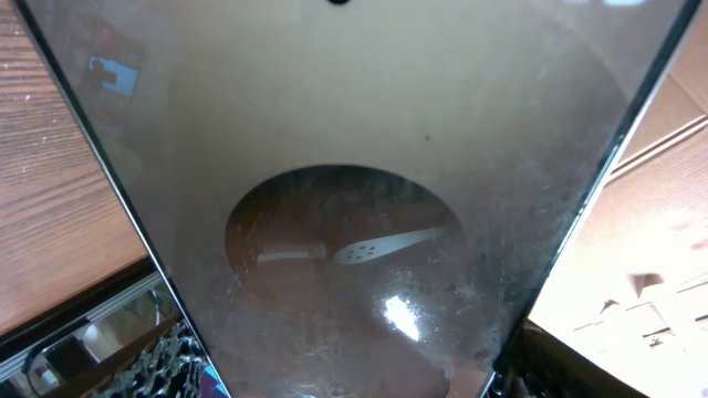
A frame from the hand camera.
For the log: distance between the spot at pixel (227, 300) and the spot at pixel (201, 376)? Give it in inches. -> Looks like 1.3 in.
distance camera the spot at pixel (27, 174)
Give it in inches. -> 6.2 in, roughly.
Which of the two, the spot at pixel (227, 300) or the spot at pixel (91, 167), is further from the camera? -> It would be the spot at pixel (91, 167).
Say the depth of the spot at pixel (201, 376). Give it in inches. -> 3.5 in from the camera.
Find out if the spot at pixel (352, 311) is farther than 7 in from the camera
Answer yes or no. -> No.
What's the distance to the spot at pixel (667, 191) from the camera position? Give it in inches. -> Approximately 30.3 in.
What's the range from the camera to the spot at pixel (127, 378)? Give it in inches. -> Roughly 2.4 in.
